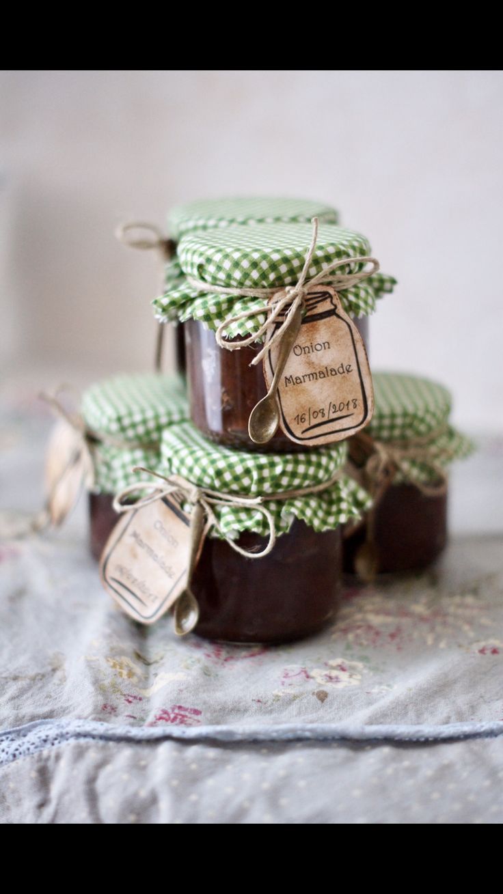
What's the range from the camera to the green gingham fabric cover @ (260, 270)?
529 millimetres
Depth of the twine bow @ (204, 523) from the viewer?
569 millimetres
In this picture, how far from the camera is the knotted twine @ (283, 298)?
531 millimetres
How far would I have to move to get from the knotted twine @ (283, 298) to the jar of onion marmalade @ (211, 309) in a straight line?
29 millimetres
Please verify whether the lens is less than 300 millimetres from the jar of onion marmalade @ (211, 309).
No
the depth at point (344, 330)?
547 millimetres
what depth is point (178, 516) at
579 millimetres
How far into the scene is point (483, 514), counting from the camera?
730 millimetres
